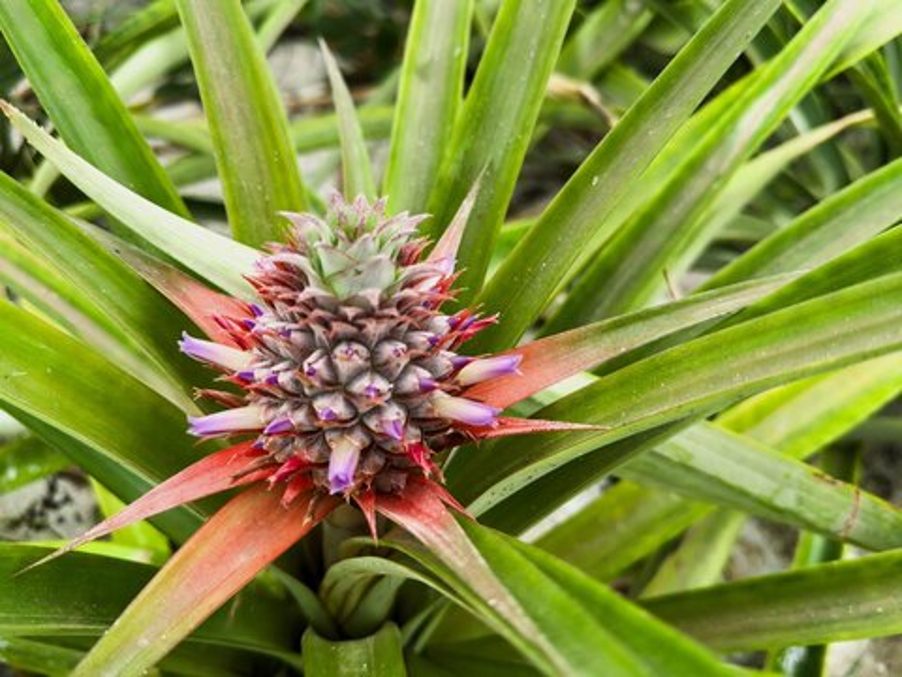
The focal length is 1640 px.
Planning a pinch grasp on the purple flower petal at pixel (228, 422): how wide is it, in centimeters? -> About 0.6 centimeters across.
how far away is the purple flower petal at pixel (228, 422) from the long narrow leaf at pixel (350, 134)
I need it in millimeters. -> Approximately 141 millimeters.
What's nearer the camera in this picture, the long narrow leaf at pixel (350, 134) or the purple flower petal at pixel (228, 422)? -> Looks like the purple flower petal.
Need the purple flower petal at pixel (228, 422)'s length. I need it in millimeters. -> It's 21 millimeters long.
